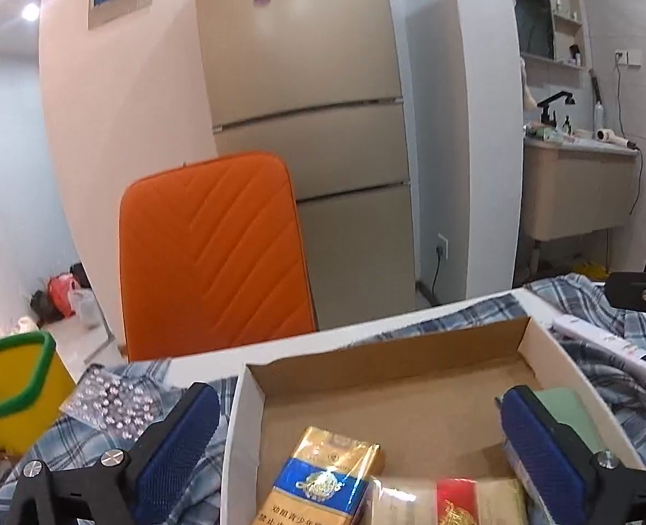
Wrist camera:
<question>The point at <250, 280> or the point at <284, 123>, farther from camera?</question>
<answer>the point at <284, 123></answer>
<question>Does the gap between the lens and the point at <338, 287> exceed 81 inches?</question>
<answer>no</answer>
<question>Give me the depth of the point at <436, 190>. In inches, please.</question>
<answer>approx. 52.1 inches</answer>
<question>Camera distance of the point at <591, 116>, in inches?</question>
<answer>approx. 54.7 inches</answer>
<question>Does the point at <442, 270> lie beyond 31 inches of the camera?</question>
<answer>yes</answer>
<question>depth of the point at <90, 380>
In inches, please.</question>
<answer>approx. 10.3 inches</answer>
<question>Next, the distance between the point at <591, 116> and the point at <90, 380>. In inches, please.</question>
<answer>approx. 93.1 inches</answer>
